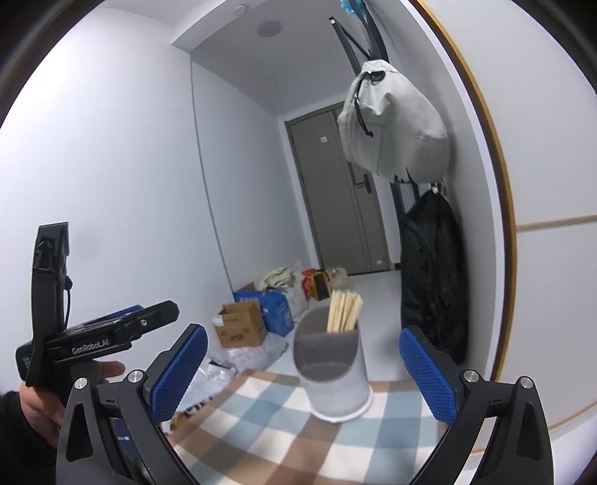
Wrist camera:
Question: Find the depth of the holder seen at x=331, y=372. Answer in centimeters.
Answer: 30.8 cm

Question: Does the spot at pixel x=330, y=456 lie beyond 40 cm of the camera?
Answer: no

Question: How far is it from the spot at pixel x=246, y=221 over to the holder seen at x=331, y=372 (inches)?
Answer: 64.0 in

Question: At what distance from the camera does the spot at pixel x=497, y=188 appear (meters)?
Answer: 0.210 m

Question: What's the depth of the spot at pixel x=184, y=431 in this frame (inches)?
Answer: 12.0 in

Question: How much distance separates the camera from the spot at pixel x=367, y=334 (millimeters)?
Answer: 1302 mm

